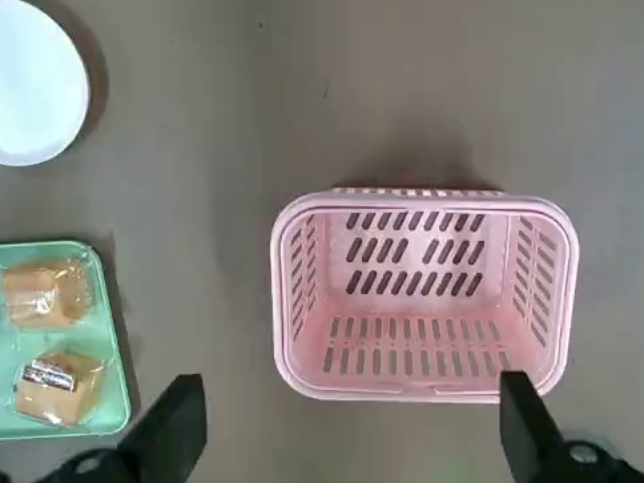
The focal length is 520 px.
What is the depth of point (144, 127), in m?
0.590
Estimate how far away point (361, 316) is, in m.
0.624
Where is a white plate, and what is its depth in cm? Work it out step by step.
Location: (24, 92)
Edge pixels: (23, 1), (23, 165)
Apparent size = 165 - 1 = 164 px
Physical size ~ 18.1 cm
Distance from the camera = focal length * physical size / apparent size = 520 * 18.1 / 164 = 57.4 cm
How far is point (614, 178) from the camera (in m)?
0.591
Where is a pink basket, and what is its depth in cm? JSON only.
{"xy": [414, 293], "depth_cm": 63.0}
